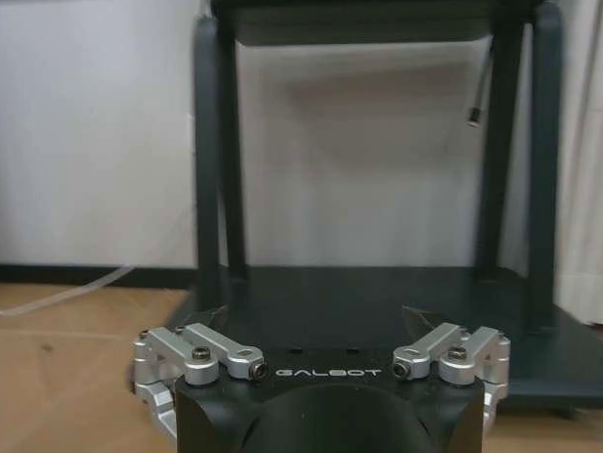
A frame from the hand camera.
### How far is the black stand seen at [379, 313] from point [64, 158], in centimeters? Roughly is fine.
Roughly 84cm.

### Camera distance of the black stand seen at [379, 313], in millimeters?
I'd say 678mm.

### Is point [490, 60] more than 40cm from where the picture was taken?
yes

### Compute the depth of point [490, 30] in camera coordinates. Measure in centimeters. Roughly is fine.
The camera is 68cm from point [490, 30].

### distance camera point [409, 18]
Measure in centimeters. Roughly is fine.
Around 61cm.

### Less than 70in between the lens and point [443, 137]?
yes

